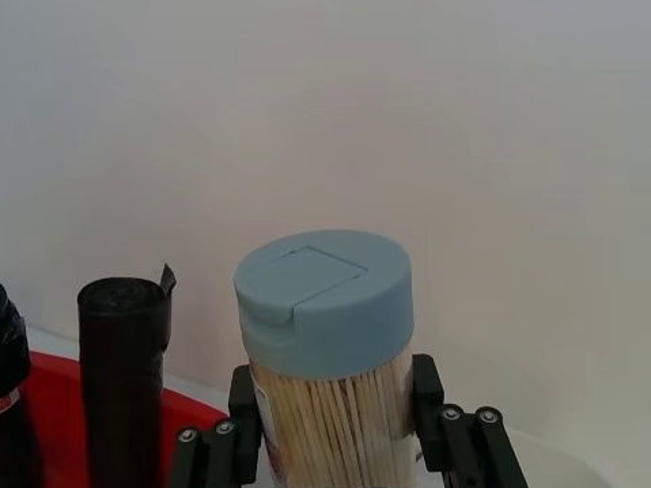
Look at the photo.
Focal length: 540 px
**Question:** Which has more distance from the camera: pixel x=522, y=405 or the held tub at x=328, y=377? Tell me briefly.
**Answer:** Pixel x=522, y=405 is more distant.

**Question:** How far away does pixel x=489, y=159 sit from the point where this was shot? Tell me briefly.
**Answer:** It's about 316 mm away.

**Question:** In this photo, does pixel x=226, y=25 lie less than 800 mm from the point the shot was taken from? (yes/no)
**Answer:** yes

